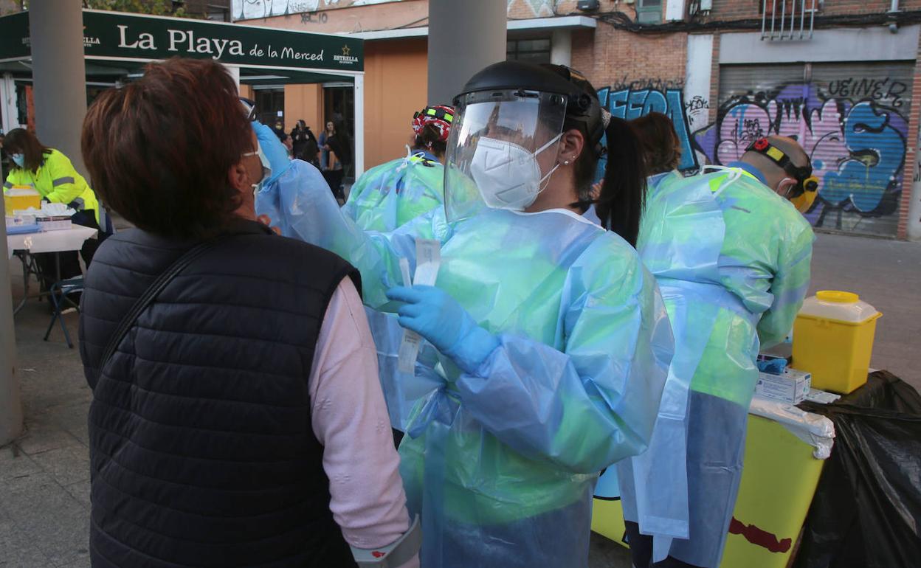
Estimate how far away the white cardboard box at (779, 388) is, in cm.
279.1
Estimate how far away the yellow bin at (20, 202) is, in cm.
630.5
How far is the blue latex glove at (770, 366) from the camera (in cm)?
290.6
